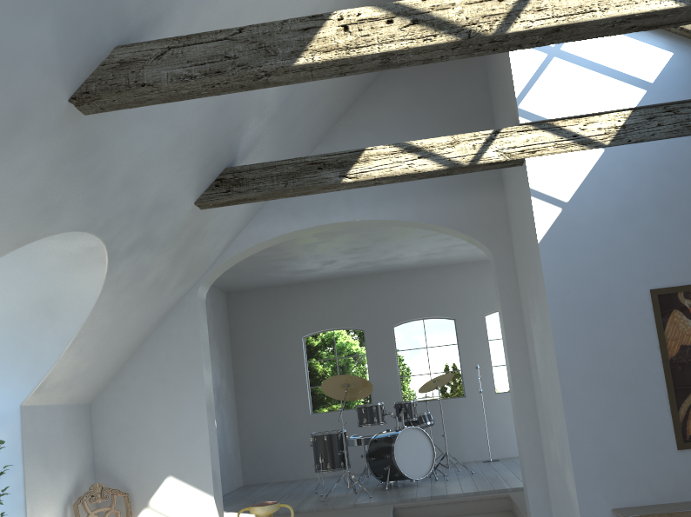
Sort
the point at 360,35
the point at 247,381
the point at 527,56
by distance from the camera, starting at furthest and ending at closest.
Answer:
the point at 247,381 → the point at 527,56 → the point at 360,35

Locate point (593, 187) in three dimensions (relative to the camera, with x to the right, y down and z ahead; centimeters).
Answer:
(168, -48, 525)

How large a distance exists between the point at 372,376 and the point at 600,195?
22.4ft

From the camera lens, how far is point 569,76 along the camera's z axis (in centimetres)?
540

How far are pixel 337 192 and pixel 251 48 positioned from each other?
3241 mm

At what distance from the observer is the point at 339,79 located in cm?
619

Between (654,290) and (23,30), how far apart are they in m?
4.02

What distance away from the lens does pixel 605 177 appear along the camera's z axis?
5.26m

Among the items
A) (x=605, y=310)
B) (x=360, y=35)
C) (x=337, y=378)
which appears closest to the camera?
(x=360, y=35)

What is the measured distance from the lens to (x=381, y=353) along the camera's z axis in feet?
38.1

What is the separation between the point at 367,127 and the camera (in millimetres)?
6823

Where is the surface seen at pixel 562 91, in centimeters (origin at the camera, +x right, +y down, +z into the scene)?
(150, -115, 539)

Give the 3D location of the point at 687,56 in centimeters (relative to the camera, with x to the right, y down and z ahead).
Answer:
(234, -138, 534)

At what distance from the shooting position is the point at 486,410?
445 inches

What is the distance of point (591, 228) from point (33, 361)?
4008 millimetres

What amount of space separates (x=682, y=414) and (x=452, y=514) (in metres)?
3.41

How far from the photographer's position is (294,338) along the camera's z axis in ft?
38.6

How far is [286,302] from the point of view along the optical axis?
39.0ft

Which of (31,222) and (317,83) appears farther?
(317,83)

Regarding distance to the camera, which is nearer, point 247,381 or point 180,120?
point 180,120

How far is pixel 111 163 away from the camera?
4287 mm

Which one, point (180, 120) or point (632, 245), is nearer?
point (180, 120)

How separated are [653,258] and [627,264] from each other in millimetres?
173
